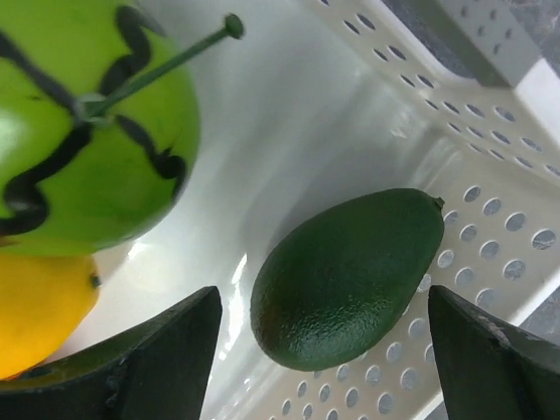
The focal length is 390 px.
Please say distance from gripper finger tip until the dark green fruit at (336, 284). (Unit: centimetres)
0.6 cm
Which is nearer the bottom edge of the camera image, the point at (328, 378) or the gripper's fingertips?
the point at (328, 378)
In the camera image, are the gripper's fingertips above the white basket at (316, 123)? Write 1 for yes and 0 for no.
0
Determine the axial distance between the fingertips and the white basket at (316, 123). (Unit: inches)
2.7 in
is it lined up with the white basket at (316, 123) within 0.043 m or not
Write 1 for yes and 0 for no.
1
